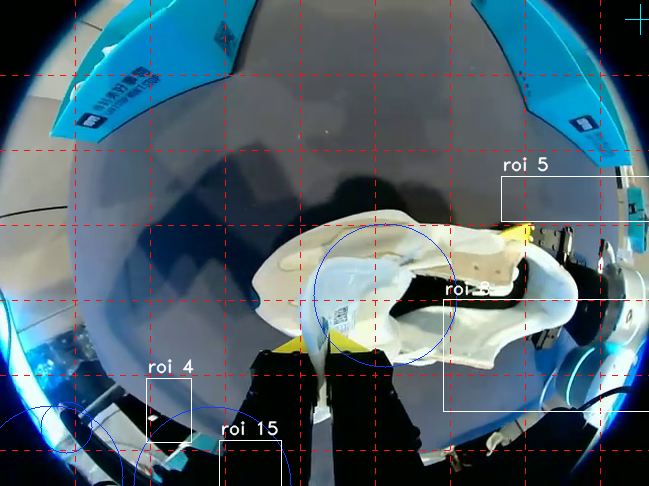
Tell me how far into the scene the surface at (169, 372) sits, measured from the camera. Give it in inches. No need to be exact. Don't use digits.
Ten inches.
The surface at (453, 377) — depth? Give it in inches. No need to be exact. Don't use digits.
Eight inches.
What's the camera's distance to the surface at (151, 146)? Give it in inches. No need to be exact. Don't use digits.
Eight inches.
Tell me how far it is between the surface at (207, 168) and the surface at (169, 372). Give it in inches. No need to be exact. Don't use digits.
Thirteen inches.
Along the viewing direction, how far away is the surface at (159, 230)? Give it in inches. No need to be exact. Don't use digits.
Nine inches.
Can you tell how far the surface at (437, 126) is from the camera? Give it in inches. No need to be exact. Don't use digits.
Seven inches.
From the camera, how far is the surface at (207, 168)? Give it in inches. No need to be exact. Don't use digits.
Eight inches.
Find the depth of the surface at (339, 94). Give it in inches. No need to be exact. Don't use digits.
Seven inches.
